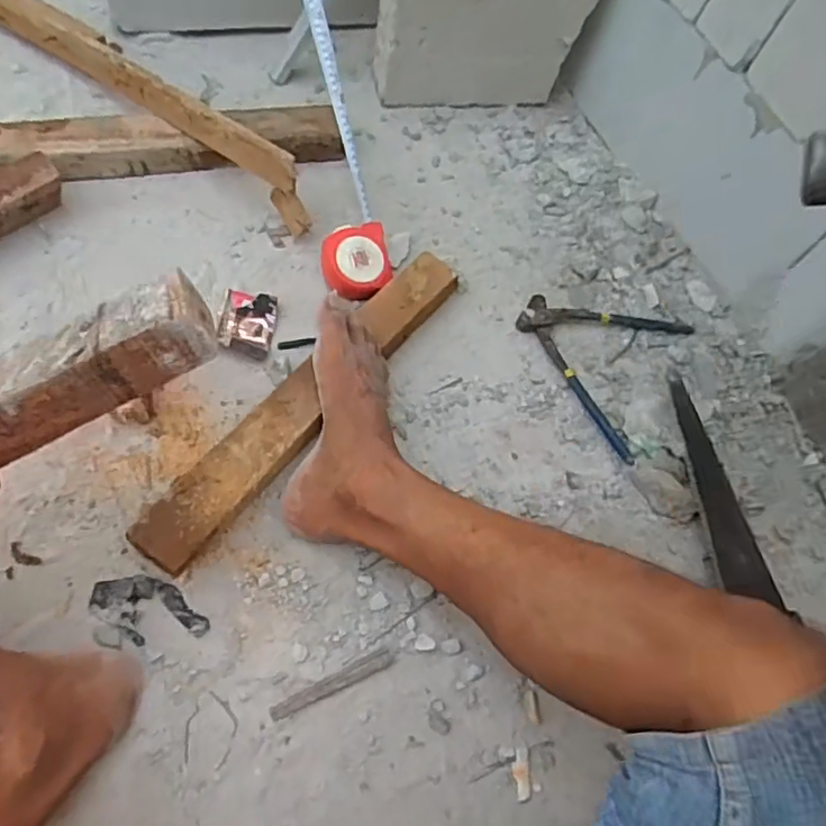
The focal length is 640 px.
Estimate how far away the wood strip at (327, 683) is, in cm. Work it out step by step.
Endpoints: (270, 715), (395, 652)
Actual size ≈ 11.4 cm
Apparent size = √((395 − 270)² + (715 − 652)²) = 140 px
Depth = focal length × actual size / apparent size = 640 × 11.4 / 140 = 52.1 cm
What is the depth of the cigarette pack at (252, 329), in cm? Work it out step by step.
Endpoints: (249, 293), (249, 356)
Actual size ≈ 6.6 cm
Apparent size = 356 − 293 = 63 px
Depth = focal length × actual size / apparent size = 640 × 6.6 / 63 = 67.0 cm
